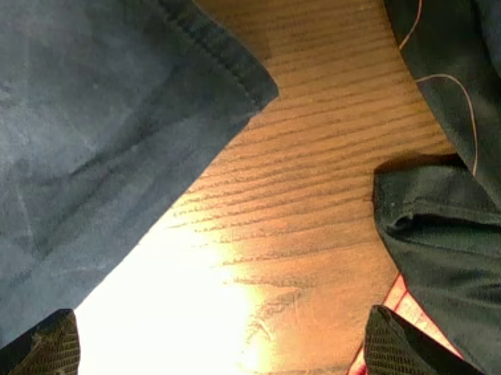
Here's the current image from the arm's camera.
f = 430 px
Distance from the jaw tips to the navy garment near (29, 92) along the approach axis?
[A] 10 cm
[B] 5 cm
A

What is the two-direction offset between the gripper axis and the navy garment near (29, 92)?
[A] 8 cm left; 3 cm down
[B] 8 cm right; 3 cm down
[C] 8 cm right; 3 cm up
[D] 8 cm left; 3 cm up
D

